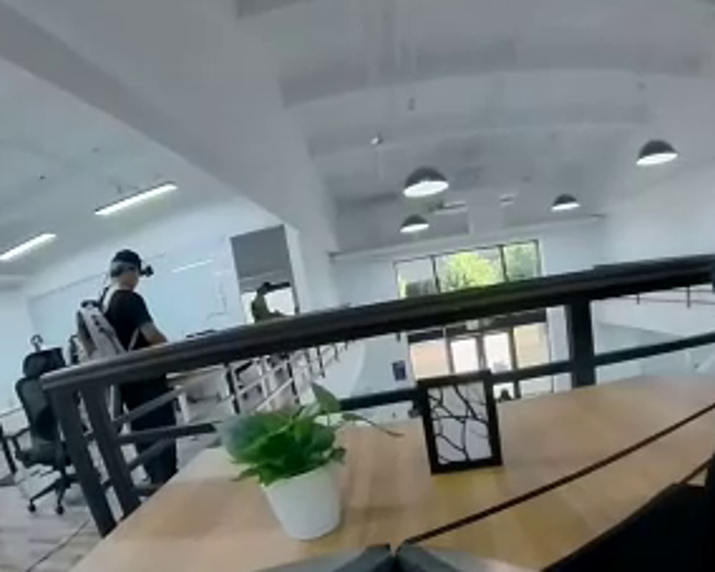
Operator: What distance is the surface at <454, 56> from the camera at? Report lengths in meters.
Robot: 3.793m
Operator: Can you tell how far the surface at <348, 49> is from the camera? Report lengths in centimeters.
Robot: 362.9cm
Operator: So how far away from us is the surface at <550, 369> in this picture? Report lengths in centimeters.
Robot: 89.7cm
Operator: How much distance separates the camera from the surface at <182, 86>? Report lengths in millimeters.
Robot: 2084mm
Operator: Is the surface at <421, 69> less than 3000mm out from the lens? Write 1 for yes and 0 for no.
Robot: 0
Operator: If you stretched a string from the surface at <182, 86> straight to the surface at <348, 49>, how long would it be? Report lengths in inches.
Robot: 84.4in
